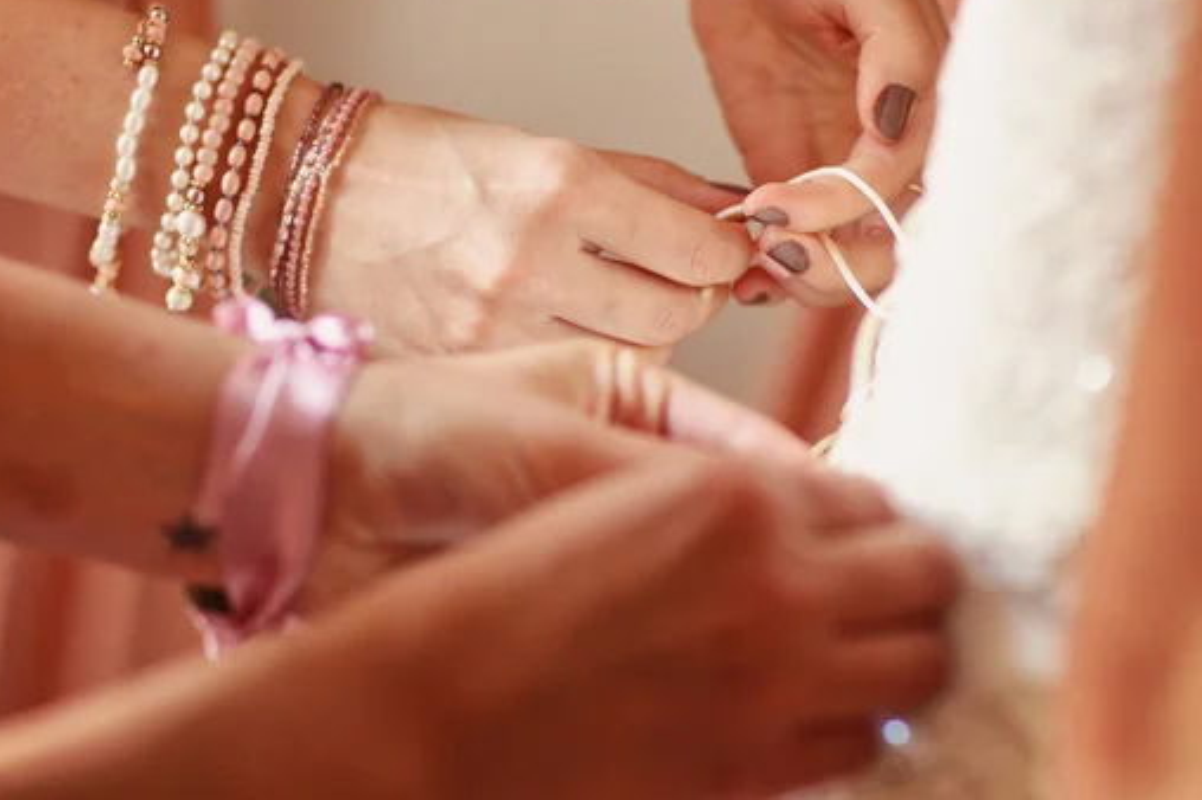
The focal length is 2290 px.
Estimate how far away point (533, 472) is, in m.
0.34
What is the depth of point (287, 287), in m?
0.49
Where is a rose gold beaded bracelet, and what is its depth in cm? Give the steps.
Location: (128, 145)
Edge pixels: (98, 292), (157, 5)
Size in pixels = √((157 − 98)² + (292 − 5)²) = 293 px
Physical size ≈ 6.2 cm
Depth = focal length × physical size ÷ size in pixels = 2290 × 6.2 ÷ 293 = 48.5 cm
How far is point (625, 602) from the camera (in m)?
0.30
